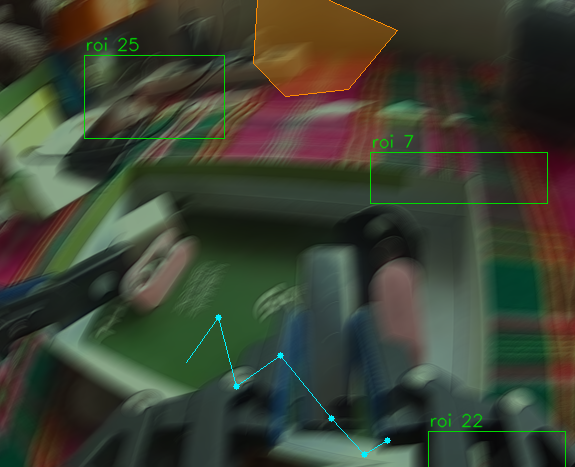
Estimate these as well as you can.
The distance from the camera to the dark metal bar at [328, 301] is 4.9 inches.
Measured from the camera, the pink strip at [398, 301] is 4.8 inches away.
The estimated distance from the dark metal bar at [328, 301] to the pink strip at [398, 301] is 1.1 inches.
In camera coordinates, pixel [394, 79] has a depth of 13.1 inches.
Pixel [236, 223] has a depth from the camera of 8.3 inches.
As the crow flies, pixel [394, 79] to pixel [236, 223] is 10.4 inches.
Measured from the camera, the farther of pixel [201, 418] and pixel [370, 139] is pixel [370, 139].
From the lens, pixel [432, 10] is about 13.8 inches away.
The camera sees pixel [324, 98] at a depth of 12.5 inches.
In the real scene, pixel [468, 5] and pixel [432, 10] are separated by 2.2 inches, point to point.
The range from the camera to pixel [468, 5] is 12.5 inches.
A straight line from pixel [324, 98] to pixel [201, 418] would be 12.6 inches long.
